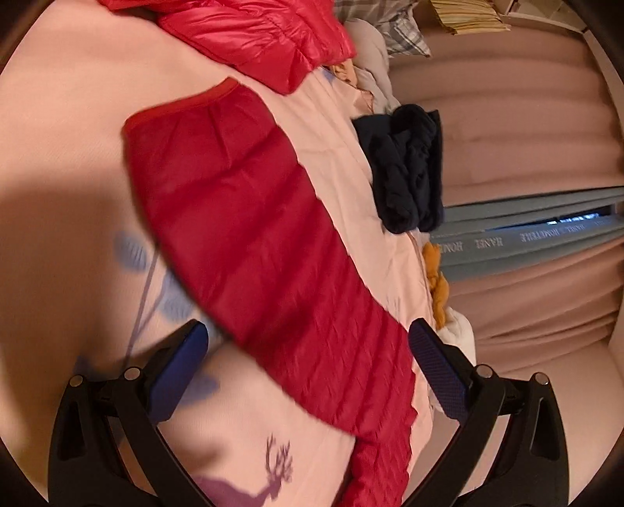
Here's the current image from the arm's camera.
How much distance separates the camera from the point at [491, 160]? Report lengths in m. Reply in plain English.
The range from the camera to the point at [491, 160] is 0.954 m.

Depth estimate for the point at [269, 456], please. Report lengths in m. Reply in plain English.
The point at [269, 456] lies at roughly 0.116 m from the camera.

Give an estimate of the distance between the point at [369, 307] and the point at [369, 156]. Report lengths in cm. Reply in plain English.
The actual distance between the point at [369, 307] and the point at [369, 156] is close to 36.4 cm.

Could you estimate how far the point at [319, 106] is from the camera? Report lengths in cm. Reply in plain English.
Relative to the camera, the point at [319, 106] sits at a depth of 29.4 cm.

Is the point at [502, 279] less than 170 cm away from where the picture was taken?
Yes.

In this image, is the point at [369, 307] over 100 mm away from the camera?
Yes.

